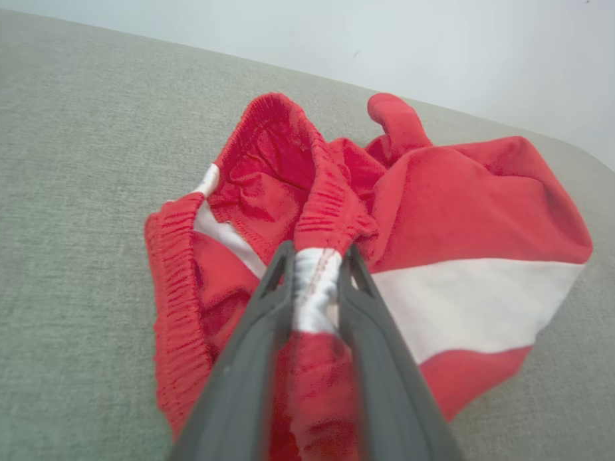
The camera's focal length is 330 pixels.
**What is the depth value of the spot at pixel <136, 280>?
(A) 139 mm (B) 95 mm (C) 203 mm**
(A) 139 mm

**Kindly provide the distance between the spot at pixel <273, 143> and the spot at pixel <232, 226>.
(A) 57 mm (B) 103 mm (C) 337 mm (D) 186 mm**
(A) 57 mm

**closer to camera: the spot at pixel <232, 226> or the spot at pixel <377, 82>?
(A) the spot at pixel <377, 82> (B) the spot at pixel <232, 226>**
(B) the spot at pixel <232, 226>

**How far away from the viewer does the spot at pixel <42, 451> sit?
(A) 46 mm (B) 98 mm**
(B) 98 mm

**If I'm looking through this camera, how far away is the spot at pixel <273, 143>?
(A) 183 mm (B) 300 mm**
(A) 183 mm

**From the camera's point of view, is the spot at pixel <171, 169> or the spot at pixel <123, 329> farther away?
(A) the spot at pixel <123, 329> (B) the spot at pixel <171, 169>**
(B) the spot at pixel <171, 169>

